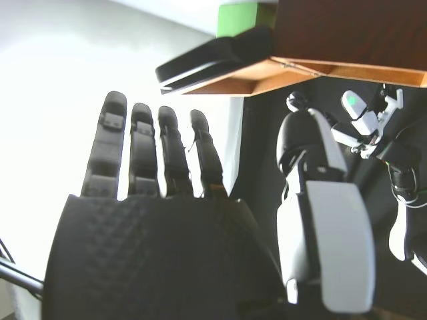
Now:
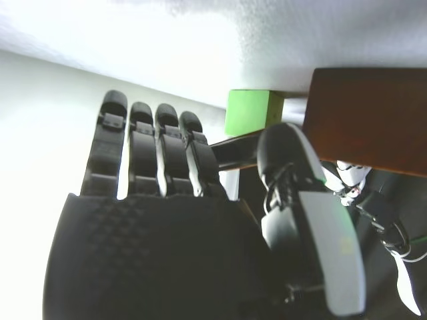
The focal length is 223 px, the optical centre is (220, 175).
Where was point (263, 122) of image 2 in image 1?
hidden
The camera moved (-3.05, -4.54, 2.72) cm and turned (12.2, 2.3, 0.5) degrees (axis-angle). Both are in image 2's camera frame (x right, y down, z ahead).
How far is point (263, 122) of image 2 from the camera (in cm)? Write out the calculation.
In image 1: hidden, so can't triangulate
Depth by eye: about 30.2 cm
